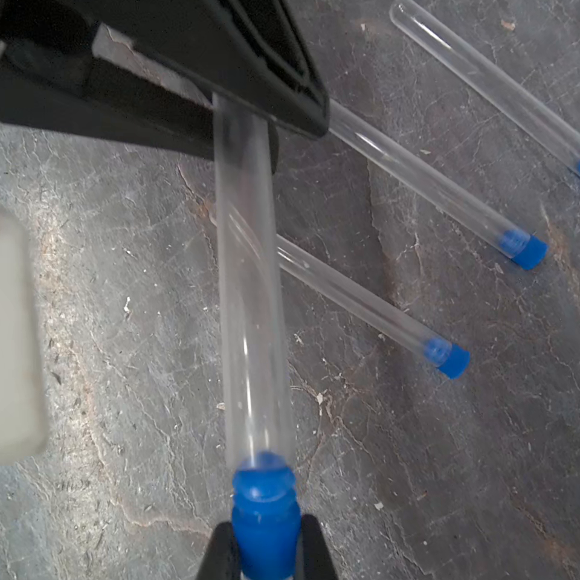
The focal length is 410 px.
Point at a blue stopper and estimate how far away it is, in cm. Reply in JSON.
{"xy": [267, 515], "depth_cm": 8.7}
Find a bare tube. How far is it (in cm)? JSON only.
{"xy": [304, 266], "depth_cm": 23.4}
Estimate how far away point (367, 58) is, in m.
0.245
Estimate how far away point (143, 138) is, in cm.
11.1
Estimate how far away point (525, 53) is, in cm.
25.1
